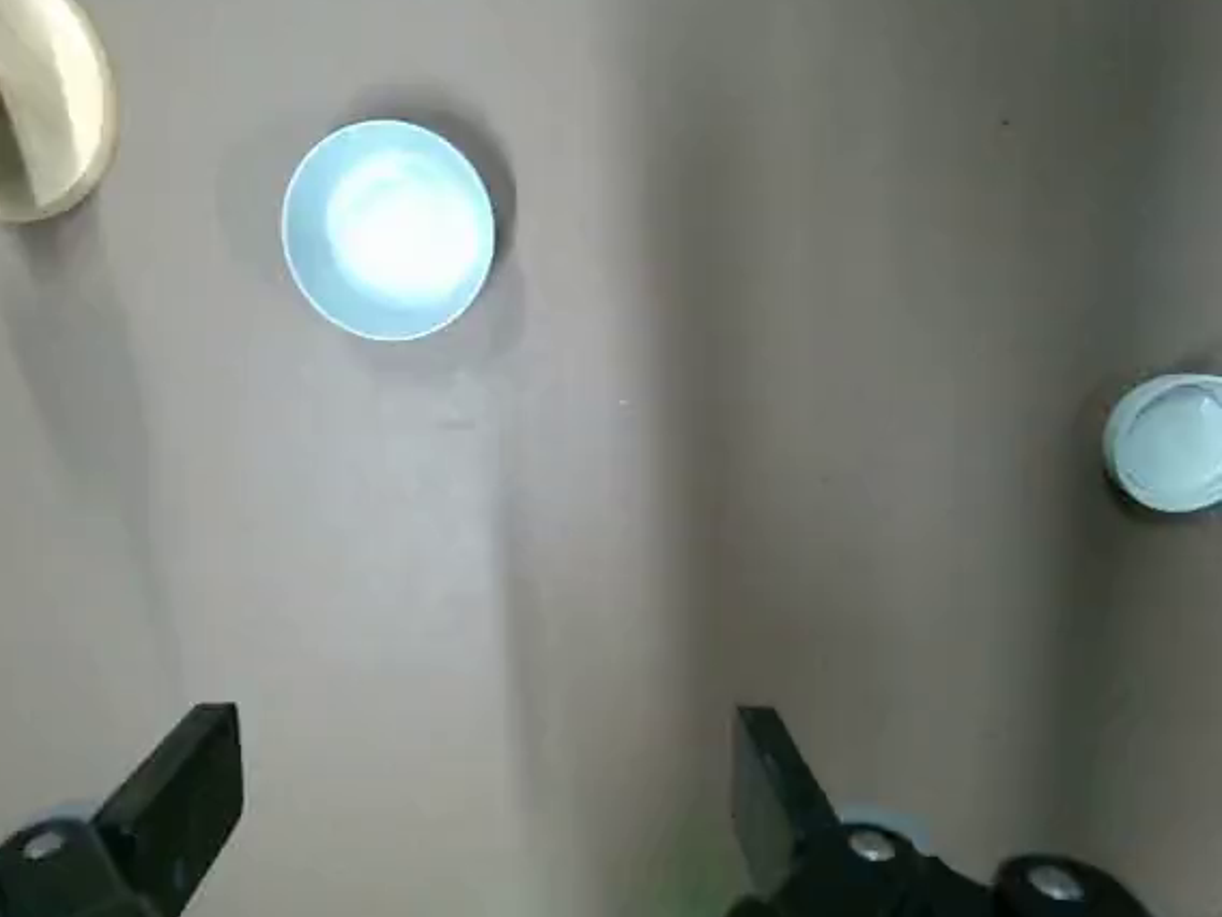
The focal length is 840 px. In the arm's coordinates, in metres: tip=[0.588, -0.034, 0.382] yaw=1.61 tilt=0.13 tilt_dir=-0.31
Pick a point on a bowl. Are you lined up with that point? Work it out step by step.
Bowl: pixel (388, 218)
Where the gripper would land: (562, 374)
Offset right in the picture ≈ -0.104 m
Offset up in the picture ≈ 0.095 m
Picture right, in the arm's axes = (cos(yaw), sin(yaw)) = (cos(1.61), sin(1.61)) = (-0.039, 0.999)
Picture up, in the arm's axes = (-sin(yaw), cos(yaw)) = (-0.999, -0.039)
Move = offset right × picture right + offset up × picture up = -0.104 × (-0.039, 0.999) + 0.095 × (-0.999, -0.039) = (-0.091, -0.108) m
Target = tip + move = (0.588, -0.034) + (-0.091, -0.108) = (0.497, -0.142) m
Distance to move = √((-0.091)² + (-0.108)²) = 0.141 m
Lined up (within 0.02 m)? 0.141 ≥ 0.02, so no
